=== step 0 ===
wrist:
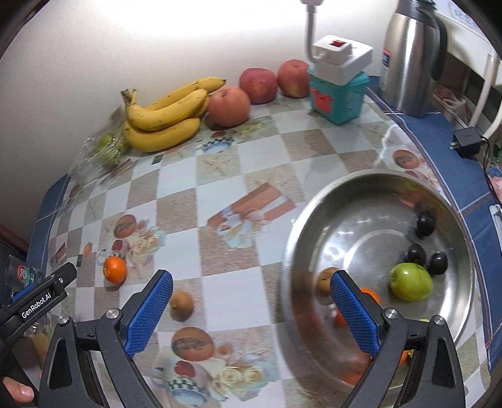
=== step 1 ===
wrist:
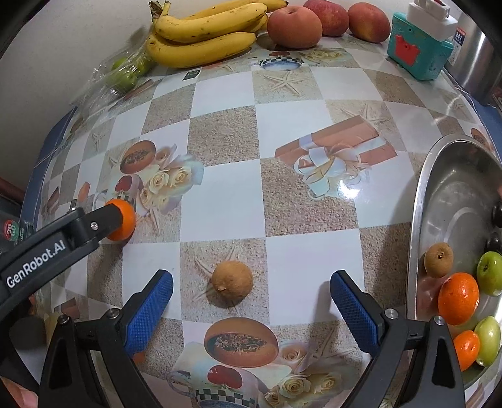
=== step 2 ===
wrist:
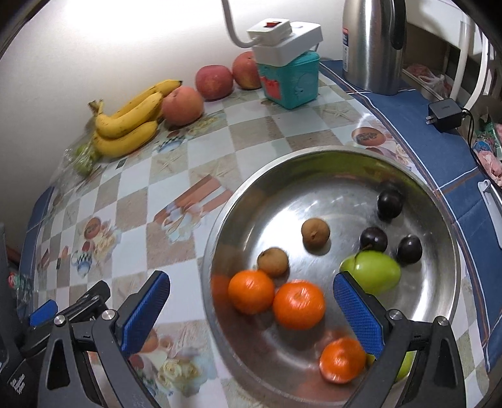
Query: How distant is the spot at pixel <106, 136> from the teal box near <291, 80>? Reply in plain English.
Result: About 0.343 m, straight-line.
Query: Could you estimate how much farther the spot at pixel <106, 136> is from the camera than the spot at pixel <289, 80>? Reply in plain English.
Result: Around 0.063 m deeper.
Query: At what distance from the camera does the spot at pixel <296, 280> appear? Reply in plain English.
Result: 0.160 m.
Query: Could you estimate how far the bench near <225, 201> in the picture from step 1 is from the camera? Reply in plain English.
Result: Around 0.148 m.
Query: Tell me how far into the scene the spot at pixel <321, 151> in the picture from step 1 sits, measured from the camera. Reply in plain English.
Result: 0.145 m from the camera.
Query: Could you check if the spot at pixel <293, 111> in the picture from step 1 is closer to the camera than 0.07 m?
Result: No.
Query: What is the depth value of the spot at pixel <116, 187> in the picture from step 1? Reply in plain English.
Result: The camera is 0.179 m from the spot at pixel <116, 187> in the picture from step 1.
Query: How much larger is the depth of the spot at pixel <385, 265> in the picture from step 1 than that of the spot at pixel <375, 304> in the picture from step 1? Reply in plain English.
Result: About 0.041 m further away.
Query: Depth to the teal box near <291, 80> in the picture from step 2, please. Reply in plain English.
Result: It's about 0.231 m away.
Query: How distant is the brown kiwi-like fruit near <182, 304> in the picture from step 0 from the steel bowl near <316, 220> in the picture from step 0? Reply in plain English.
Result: The distance is about 0.157 m.
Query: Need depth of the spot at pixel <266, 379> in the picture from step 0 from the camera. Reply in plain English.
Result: Somewhere near 0.134 m.
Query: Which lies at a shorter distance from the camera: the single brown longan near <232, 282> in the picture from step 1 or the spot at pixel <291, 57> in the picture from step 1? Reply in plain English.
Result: It looks like the single brown longan near <232, 282> in the picture from step 1 is nearer.
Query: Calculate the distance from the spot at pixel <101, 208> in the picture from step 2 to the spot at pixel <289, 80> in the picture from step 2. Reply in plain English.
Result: Just about 0.353 m.
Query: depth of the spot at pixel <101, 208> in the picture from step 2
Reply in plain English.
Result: It's roughly 0.265 m from the lens.
